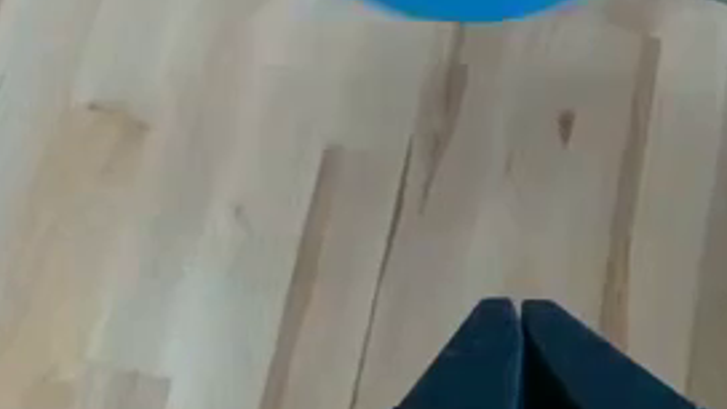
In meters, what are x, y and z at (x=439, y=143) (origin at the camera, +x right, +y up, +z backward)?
(0.043, 0.034, -0.477)

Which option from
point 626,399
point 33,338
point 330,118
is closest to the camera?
point 626,399

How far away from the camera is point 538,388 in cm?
8.7

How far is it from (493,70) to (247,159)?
145mm

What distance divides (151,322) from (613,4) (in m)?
0.31

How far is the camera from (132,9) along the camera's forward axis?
0.48m

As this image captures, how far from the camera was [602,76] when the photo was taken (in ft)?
1.62

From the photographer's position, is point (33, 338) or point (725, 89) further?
point (725, 89)

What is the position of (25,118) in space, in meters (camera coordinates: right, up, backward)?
(-0.169, 0.043, -0.459)

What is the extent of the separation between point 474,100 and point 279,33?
0.11 meters

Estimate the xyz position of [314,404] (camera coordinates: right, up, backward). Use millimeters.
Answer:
(-24, -101, -444)

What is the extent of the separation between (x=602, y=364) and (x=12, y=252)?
0.41 metres

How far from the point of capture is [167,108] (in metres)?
0.47

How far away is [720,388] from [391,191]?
0.696ft

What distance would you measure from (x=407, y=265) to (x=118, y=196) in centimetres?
15.1

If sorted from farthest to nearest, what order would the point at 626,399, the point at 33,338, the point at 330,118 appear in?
the point at 330,118 → the point at 33,338 → the point at 626,399

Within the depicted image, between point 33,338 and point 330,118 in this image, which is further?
point 330,118

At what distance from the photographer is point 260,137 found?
1.538 ft

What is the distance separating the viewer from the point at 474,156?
0.48m

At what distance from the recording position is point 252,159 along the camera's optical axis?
0.47 meters

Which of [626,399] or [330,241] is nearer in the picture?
[626,399]

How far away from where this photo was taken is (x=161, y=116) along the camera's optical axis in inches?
18.35

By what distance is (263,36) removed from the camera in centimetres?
48.0
